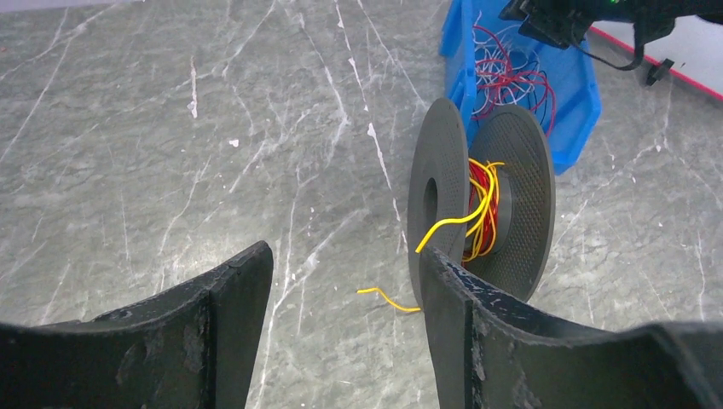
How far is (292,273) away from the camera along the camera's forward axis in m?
0.42

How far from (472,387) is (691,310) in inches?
20.81

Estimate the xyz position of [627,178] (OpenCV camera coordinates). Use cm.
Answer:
(36.7, -3.9, 50.2)

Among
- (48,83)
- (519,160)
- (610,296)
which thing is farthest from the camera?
(48,83)

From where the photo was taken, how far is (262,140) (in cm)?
47.5

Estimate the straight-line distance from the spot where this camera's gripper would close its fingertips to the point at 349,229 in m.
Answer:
0.29

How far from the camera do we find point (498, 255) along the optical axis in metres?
0.33

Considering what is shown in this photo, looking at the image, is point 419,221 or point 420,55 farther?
point 420,55

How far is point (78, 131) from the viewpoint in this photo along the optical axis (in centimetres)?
45.8

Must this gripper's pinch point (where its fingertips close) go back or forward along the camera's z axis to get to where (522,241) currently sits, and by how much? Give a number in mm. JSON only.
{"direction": "forward", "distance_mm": 156}

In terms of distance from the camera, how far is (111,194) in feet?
1.42

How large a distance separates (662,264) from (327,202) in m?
0.43

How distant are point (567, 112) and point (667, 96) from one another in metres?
0.26

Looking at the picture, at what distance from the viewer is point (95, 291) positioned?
1.283ft

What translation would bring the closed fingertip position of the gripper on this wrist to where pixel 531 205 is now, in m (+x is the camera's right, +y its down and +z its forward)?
(0.144, -0.018, 0.146)

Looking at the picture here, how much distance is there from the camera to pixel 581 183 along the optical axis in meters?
0.49

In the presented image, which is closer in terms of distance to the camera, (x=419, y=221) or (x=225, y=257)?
(x=419, y=221)

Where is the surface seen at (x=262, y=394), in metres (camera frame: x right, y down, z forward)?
(-0.099, 0.189, 0.369)

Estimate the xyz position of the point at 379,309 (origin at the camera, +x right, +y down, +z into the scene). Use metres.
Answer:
(0.022, 0.115, 0.410)

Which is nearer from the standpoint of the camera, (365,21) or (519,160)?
(519,160)

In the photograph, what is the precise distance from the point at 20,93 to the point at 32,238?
0.677 ft

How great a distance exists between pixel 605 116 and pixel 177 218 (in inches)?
23.83

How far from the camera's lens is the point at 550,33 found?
1.301 ft

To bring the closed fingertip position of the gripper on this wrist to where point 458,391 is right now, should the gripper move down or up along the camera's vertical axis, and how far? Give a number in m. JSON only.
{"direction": "down", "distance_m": 0.028}

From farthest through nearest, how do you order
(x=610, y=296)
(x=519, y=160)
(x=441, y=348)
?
1. (x=610, y=296)
2. (x=519, y=160)
3. (x=441, y=348)

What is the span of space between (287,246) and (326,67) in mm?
268

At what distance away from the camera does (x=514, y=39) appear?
1.780 feet
